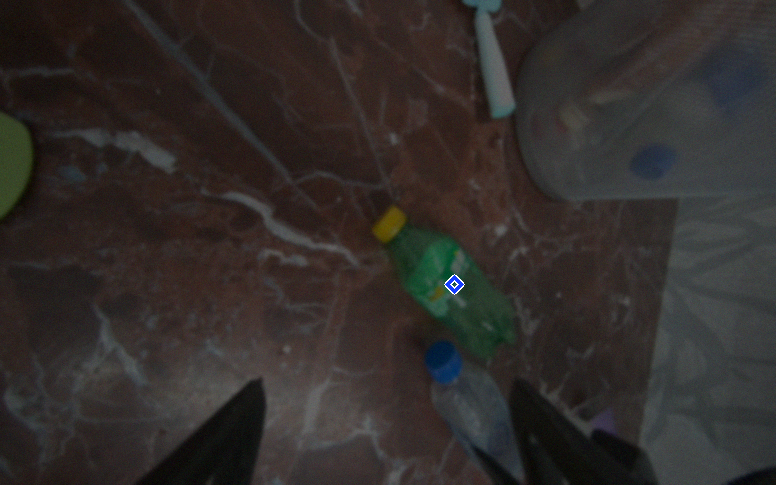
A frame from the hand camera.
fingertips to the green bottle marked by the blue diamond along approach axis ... 12.0 cm
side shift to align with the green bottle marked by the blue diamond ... 5.7 cm to the right
